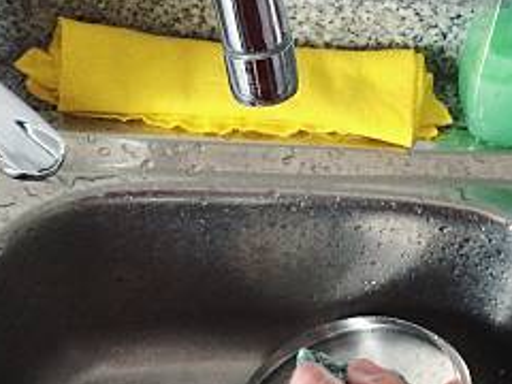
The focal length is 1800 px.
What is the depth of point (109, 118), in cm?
95.6
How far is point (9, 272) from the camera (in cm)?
92.8
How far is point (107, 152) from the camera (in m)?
0.947
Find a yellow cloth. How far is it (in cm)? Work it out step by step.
Location: (208, 94)
Edges: (16, 65), (446, 112)
Size in pixels = sqrt((446 - 16)^2 + (112 - 65)^2) = 433 px
Actual size ≈ 23.1 cm
Depth = focal length * actual size / size in pixels = 1800 * 23.1 / 433 = 96.0 cm
